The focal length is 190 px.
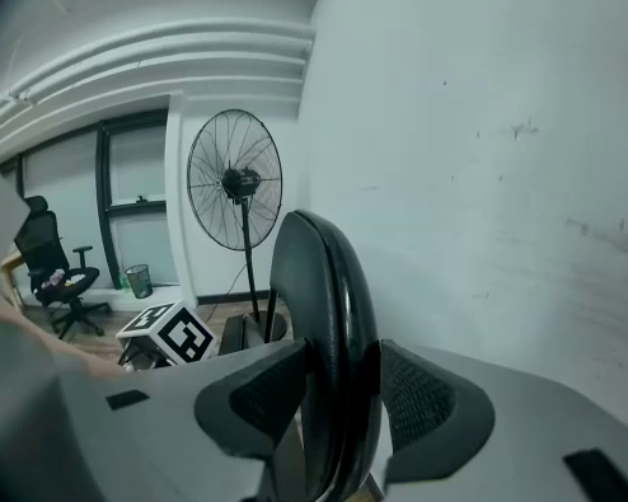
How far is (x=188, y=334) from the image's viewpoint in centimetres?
17.9

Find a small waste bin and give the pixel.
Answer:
(139, 280)

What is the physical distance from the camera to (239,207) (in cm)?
112.1

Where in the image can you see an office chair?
[55, 263]

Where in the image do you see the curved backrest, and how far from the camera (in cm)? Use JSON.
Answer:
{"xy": [334, 308], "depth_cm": 10.4}

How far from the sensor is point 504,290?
132 mm

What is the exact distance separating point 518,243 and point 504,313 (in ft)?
0.237

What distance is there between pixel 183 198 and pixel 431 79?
169.2 cm

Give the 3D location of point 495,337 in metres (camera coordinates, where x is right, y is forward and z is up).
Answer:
(0.186, 0.137, -0.093)

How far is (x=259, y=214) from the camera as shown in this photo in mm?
1099

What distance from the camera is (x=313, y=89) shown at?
870 millimetres

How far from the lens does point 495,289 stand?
14.2 centimetres

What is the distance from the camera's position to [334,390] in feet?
0.300

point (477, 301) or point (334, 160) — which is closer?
point (477, 301)

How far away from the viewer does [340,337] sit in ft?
0.322

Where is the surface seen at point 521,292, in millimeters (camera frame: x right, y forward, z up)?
(188, 113, -40)

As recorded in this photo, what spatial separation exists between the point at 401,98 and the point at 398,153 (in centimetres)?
10.1

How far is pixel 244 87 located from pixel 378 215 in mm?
1664

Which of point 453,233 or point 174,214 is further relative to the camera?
point 174,214

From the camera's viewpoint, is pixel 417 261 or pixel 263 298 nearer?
pixel 417 261
